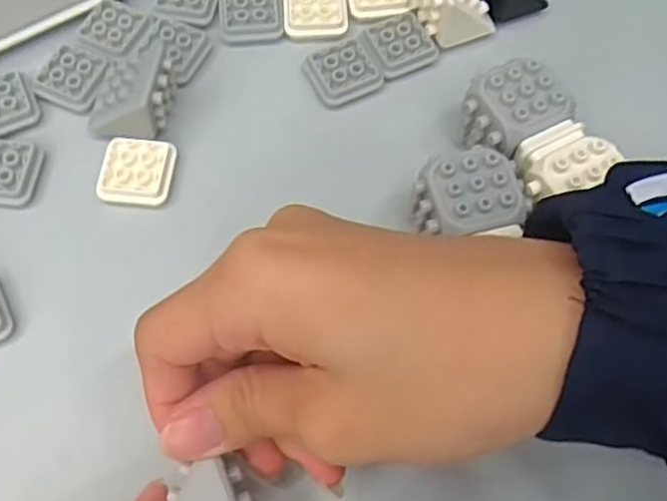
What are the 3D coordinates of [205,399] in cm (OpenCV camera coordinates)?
(-3.6, 4.2, 19.1)

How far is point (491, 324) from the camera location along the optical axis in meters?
0.149

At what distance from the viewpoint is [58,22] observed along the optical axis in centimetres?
29.2

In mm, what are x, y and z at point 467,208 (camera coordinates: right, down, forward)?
(45, -14, 229)

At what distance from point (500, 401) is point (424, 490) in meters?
0.091

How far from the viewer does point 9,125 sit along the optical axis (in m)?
0.274

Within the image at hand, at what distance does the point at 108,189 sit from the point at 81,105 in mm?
43

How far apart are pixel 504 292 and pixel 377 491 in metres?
0.107

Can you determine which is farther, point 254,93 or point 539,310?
point 254,93

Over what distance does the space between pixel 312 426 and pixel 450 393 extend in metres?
0.035

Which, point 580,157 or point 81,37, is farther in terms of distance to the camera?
point 81,37

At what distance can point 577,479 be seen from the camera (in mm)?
226

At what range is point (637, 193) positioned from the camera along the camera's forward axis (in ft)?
0.642

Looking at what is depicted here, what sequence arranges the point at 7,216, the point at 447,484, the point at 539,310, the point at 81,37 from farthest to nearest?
1. the point at 81,37
2. the point at 7,216
3. the point at 447,484
4. the point at 539,310

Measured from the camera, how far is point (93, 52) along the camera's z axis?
28.6 cm

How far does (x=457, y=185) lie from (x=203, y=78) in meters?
0.123

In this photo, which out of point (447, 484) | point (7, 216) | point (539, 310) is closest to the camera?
point (539, 310)

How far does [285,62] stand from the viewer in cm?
29.7

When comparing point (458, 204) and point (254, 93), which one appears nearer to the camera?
point (458, 204)

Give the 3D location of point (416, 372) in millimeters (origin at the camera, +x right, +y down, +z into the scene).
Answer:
(18, 27, 151)

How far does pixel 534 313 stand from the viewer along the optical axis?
148 mm

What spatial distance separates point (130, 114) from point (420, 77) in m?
0.122

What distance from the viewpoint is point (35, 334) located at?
0.797 feet
